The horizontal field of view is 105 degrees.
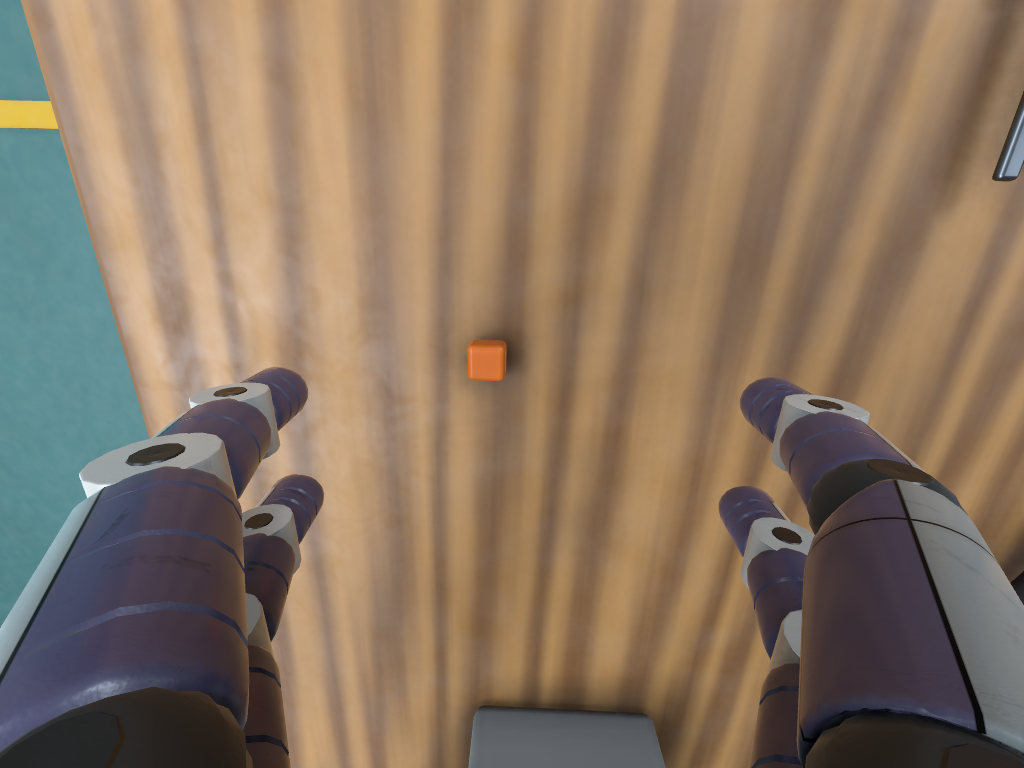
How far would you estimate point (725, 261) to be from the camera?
10.30 inches

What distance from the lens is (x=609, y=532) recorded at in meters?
0.332

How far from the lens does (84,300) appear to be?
3.762 feet

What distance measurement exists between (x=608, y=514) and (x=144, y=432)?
5.231 feet

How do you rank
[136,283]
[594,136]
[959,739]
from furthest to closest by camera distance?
[136,283]
[594,136]
[959,739]

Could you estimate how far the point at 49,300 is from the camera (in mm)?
1150

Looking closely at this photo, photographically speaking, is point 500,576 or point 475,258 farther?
point 500,576

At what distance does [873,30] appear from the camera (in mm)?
221

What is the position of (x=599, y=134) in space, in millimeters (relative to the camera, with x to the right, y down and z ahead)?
(54, -153, 241)

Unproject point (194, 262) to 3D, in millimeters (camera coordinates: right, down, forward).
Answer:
(-220, -84, 272)

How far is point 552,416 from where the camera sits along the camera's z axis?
30.0 cm

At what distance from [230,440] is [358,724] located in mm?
463

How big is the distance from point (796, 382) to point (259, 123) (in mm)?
401

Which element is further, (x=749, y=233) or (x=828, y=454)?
(x=749, y=233)

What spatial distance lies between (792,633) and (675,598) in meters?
0.266

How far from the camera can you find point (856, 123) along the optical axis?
0.235 m

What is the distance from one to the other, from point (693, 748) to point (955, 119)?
576 mm

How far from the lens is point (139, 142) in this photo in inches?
9.83

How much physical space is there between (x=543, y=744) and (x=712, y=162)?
499mm

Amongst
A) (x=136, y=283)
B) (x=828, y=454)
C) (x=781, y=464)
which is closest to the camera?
(x=828, y=454)

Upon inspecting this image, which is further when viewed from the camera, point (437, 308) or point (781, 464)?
point (437, 308)

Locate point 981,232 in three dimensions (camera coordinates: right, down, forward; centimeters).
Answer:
(30.1, -9.7, 25.2)

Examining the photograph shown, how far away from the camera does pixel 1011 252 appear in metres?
0.255
